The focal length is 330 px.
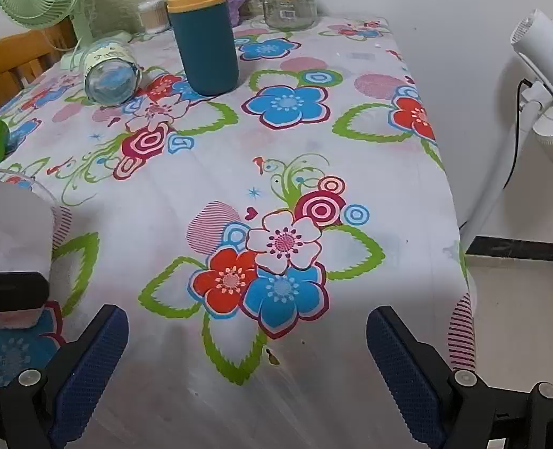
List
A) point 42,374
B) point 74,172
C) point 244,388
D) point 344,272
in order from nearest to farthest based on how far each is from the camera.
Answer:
1. point 42,374
2. point 244,388
3. point 344,272
4. point 74,172

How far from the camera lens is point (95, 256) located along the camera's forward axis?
17.9cm

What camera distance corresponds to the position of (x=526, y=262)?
92.3 cm

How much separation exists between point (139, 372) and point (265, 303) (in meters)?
0.069

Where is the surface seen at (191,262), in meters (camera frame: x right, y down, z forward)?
(-0.046, 0.021, 0.172)

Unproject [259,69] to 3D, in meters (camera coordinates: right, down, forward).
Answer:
(-0.016, -0.175, 0.341)

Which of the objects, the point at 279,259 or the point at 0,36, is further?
the point at 0,36

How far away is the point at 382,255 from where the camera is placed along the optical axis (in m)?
0.165

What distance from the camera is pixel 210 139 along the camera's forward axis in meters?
0.250

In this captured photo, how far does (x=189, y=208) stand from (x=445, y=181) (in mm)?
170

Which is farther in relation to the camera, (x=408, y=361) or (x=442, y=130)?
(x=442, y=130)

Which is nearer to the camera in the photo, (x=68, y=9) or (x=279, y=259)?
(x=279, y=259)

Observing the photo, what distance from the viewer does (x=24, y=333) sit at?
14.2 centimetres

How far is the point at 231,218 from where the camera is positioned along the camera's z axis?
19.0cm

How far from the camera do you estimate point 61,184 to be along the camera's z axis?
0.235 meters

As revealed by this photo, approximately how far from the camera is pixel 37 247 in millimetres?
144

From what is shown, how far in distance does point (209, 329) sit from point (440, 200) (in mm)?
155

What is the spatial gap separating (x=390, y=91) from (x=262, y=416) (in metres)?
0.293

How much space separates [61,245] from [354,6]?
61.4 cm

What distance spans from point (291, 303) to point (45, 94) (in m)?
0.547

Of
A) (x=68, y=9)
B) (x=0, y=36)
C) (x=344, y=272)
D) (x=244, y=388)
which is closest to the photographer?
(x=244, y=388)

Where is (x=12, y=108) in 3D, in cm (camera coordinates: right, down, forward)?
(-47.5, -21.3, 42.4)

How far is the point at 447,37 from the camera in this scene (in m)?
0.510
